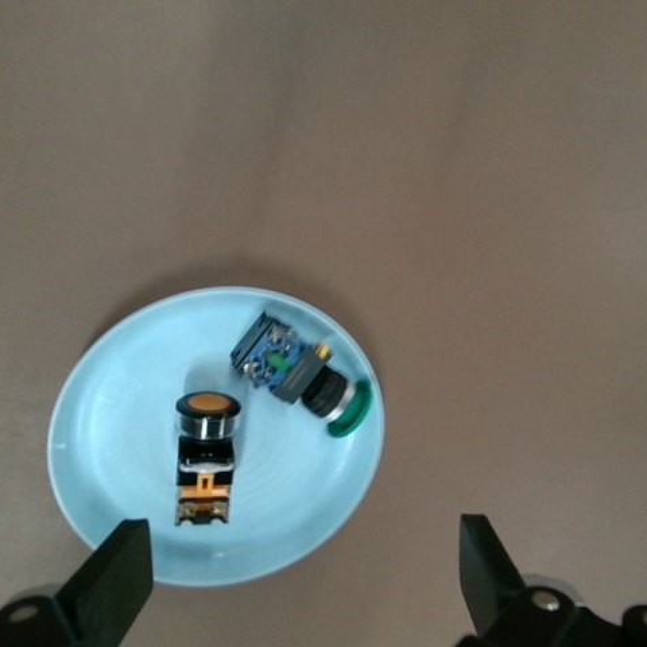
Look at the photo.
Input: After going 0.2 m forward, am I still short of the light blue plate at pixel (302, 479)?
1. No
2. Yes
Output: 1.
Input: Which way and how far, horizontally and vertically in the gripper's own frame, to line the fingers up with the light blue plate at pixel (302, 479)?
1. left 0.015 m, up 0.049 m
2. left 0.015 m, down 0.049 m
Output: 2.
